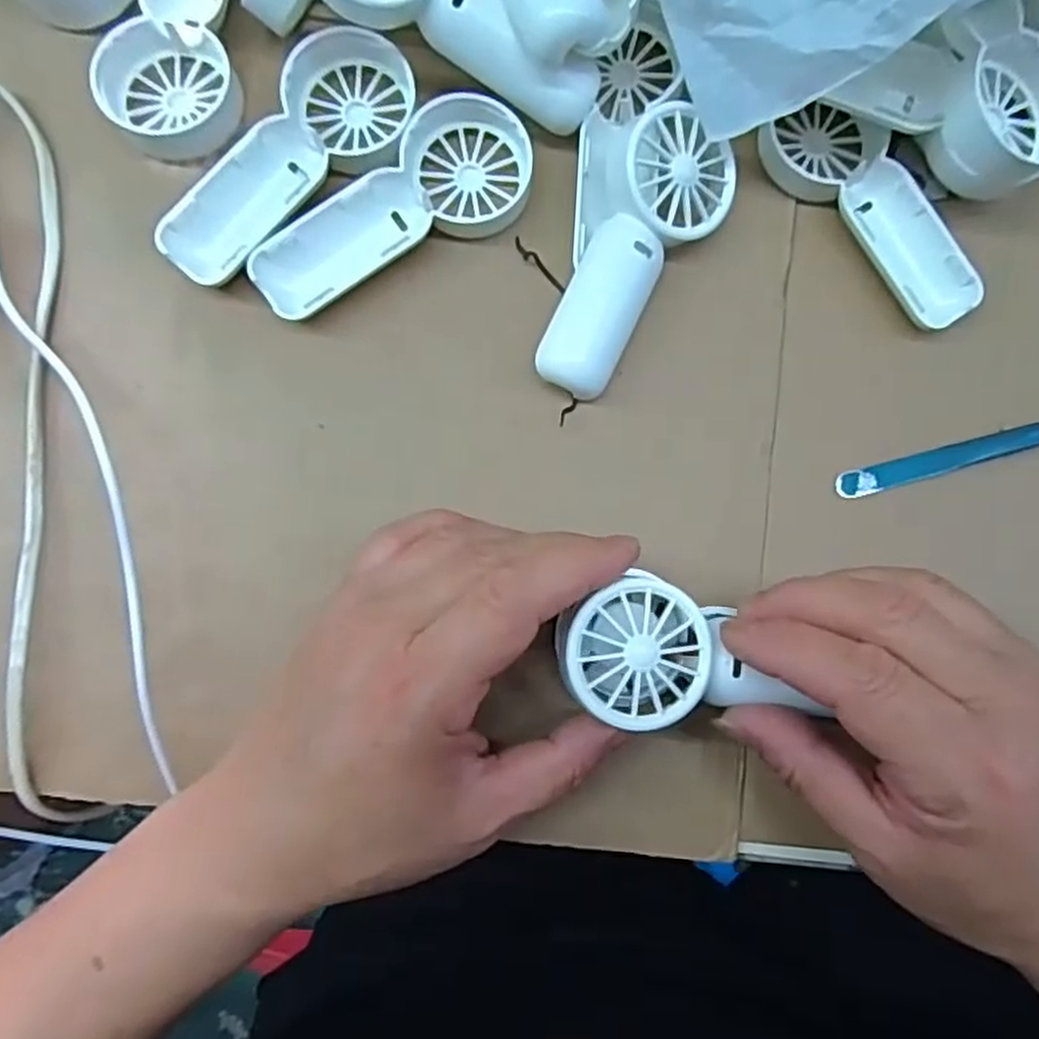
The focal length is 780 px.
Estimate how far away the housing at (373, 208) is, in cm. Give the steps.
Edge pixels: (281, 319), (518, 118)
Physical size: about 11.6 cm
Size in pixels = sqrt((518 - 281)^2 + (319 - 118)^2) = 311 px
Depth = focal length * physical size / size in pixels = 780 * 11.6 / 311 = 29.1 cm
